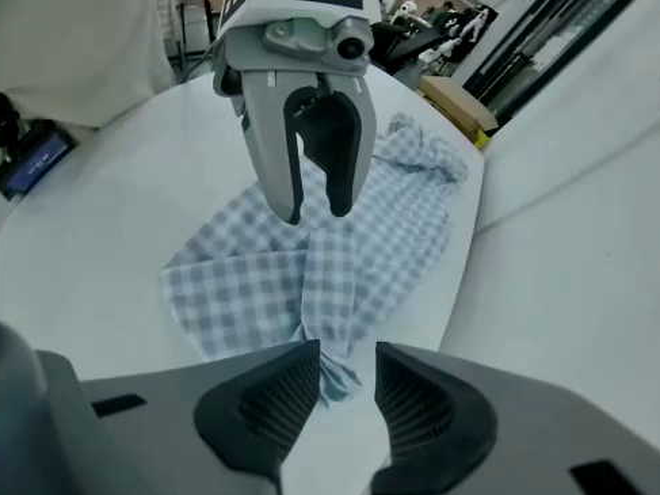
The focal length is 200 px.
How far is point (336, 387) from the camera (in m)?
0.151
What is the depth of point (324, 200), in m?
0.261
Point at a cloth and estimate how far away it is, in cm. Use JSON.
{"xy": [255, 282], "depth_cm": 19.0}
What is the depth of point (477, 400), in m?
0.049
